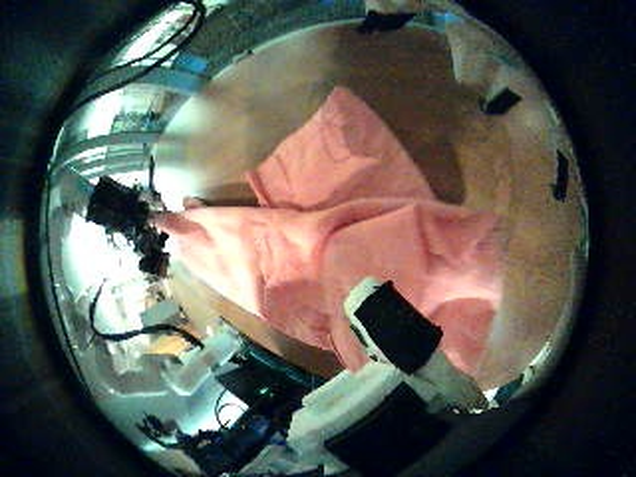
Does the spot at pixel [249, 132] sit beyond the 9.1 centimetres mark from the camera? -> yes
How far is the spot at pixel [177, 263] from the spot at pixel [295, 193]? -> ~60.8 centimetres
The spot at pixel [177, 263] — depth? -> ~45.8 centimetres
